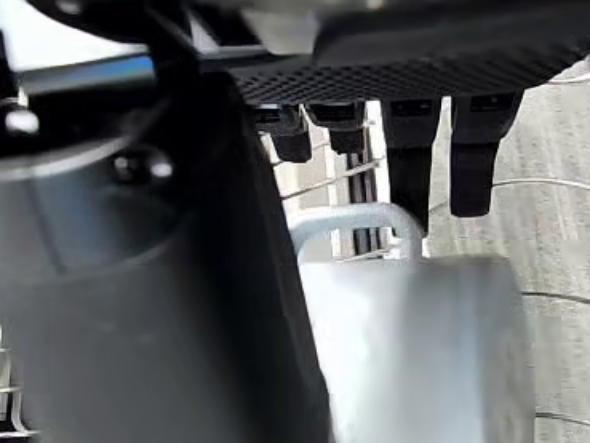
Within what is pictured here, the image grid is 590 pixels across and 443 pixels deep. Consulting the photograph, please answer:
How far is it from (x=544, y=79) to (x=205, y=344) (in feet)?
0.204

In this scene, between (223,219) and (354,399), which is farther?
(354,399)

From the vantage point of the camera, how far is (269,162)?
6.6 cm

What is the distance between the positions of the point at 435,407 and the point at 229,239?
0.271 ft

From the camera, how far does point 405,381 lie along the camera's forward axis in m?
0.118

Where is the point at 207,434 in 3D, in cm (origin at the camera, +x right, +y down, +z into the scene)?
(-1.0, 2.3, 5.4)

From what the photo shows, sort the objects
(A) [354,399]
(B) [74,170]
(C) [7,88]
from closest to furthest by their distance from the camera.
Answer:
(B) [74,170]
(A) [354,399]
(C) [7,88]

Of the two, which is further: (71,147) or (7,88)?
(7,88)

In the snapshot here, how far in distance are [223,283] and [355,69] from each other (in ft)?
0.125

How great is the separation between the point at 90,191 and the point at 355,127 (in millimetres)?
103

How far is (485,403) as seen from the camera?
0.359 feet

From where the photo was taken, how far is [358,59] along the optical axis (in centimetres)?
6.3

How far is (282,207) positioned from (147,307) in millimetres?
23

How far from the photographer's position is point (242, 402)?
0.183ft

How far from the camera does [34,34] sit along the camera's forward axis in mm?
55

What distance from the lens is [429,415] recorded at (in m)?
0.111

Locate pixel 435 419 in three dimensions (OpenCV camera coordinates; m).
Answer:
(0.034, 0.048, 0.110)

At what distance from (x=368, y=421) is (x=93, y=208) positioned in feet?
0.309

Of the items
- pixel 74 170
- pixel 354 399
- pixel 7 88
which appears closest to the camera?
pixel 74 170

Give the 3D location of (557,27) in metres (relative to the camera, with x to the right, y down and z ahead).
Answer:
(0.030, -0.022, 0.053)

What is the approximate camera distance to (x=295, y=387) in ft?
0.206

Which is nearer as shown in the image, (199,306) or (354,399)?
(199,306)

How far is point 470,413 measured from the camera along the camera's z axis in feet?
0.352
